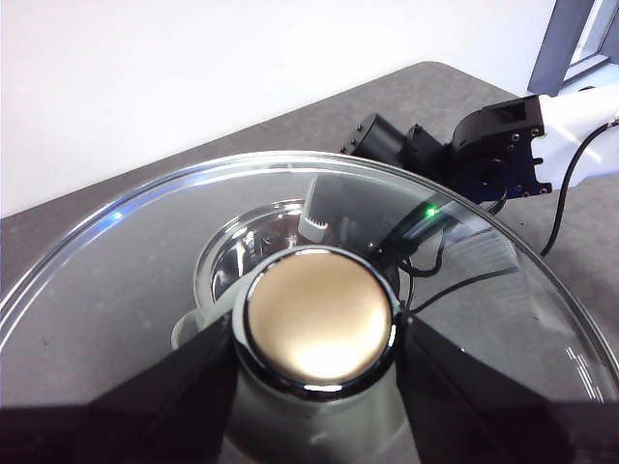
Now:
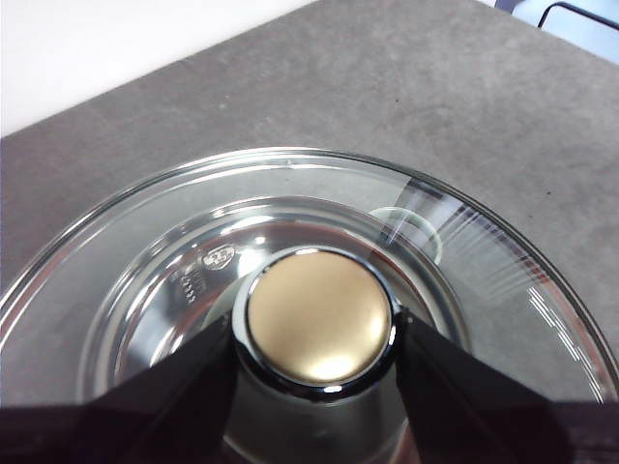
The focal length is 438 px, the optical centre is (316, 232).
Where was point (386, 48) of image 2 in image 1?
[410, 120]
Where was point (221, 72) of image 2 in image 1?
[285, 134]
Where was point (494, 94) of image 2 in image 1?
hidden
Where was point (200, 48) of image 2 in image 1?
[272, 118]
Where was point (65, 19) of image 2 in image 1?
[186, 96]
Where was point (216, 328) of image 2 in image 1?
on the gripper
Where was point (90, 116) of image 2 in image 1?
[193, 160]
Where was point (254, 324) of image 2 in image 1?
moved
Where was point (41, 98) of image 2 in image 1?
[163, 146]
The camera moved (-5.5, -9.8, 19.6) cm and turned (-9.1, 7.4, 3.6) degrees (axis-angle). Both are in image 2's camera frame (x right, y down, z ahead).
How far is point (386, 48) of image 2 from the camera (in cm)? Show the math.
Same point in image 1: (410, 120)
Lens distortion: small
Corrected for the turn = (410, 120) rotated by (9.1, -7.4, -3.6) degrees = (346, 41)
Disparity in x = 346 - 386 = -40 px
Pixels from centre = 346 - 316 = 30 px
Depth = (focal length * move right - pixels from centre * move ahead) / disparity = (438 * (-5.5) - 30 * 19.6) / (-40) = (-2409 - 588) / (-40) = -2997 / (-40) = 74.9 cm
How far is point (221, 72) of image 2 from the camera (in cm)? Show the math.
Same point in image 1: (285, 134)
Lens distortion: small
Corrected for the turn = (285, 134) rotated by (9.1, -7.4, -3.6) degrees = (215, 59)
Disparity in y = 59 - 72 = -13 px
Pixels from centre = 59 - 232 = -173 px
Depth = (focal length * move down - pixels from centre * move ahead) / disparity = (438 * (-9.8) - (-173) * 19.6) / (-13) = (-4292.4 - (-3390.8)) / (-13) = -901.6 / (-13) = 69.4 cm
